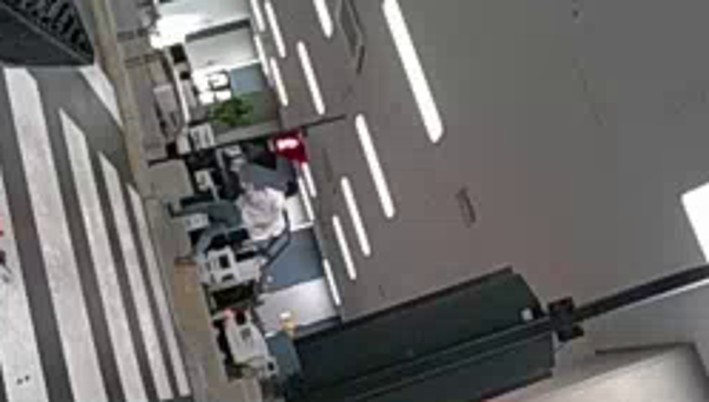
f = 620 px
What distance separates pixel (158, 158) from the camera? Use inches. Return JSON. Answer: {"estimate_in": 288.2}
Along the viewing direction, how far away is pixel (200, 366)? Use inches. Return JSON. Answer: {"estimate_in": 271.5}
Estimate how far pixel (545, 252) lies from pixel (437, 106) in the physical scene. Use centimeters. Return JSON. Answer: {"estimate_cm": 157.6}
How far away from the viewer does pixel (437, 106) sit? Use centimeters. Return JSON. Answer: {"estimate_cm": 472.7}
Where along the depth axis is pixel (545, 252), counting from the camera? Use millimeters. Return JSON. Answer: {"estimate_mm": 3606}
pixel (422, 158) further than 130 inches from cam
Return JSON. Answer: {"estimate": true}
